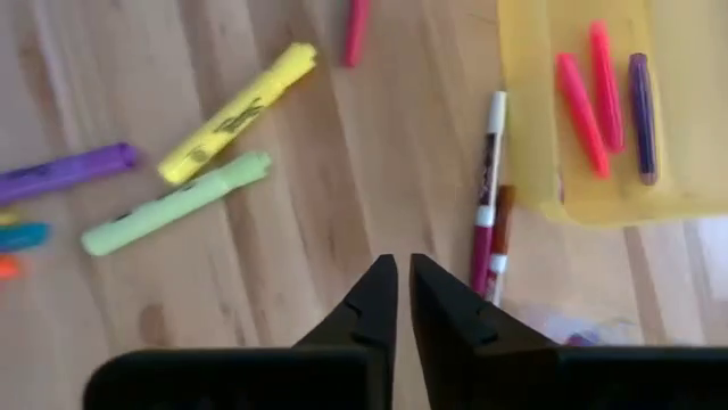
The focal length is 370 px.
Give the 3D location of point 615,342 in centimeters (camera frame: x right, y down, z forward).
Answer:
(17.2, 9.6, 25.7)

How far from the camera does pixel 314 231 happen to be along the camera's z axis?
245mm

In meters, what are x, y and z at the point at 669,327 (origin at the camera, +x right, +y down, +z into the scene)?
(0.213, 0.087, 0.261)

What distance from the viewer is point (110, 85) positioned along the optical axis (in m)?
0.235

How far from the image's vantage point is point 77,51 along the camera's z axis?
234 mm

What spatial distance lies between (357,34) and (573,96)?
14.8cm

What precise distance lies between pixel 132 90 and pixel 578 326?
1.110ft

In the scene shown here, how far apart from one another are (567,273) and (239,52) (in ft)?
0.875

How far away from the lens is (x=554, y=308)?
0.255 metres

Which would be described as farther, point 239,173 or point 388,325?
point 239,173

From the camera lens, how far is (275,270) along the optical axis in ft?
0.803

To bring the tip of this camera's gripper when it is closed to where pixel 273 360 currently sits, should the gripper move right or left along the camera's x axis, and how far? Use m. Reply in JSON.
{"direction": "left", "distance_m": 0.020}

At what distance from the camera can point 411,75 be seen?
0.246 metres

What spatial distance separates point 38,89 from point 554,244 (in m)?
0.354

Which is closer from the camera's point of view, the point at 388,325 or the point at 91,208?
the point at 388,325

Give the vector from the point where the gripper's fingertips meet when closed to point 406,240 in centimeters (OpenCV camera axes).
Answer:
(1.4, 0.5, 14.0)

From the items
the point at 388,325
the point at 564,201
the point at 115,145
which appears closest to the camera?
the point at 388,325

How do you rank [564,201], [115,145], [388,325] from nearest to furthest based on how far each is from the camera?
[388,325] < [115,145] < [564,201]

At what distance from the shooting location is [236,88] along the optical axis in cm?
24.0

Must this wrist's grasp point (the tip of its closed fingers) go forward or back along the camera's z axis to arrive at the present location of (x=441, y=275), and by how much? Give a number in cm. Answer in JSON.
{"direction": "back", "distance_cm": 2.0}

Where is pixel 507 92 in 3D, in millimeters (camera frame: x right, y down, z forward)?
(91, -75, 244)

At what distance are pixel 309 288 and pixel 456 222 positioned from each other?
0.108m

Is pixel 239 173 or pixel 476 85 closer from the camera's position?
pixel 239 173

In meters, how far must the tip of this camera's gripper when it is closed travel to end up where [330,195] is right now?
0.144

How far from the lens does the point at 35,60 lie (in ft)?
0.762

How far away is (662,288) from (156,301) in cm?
34.9

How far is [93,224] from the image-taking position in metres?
0.237
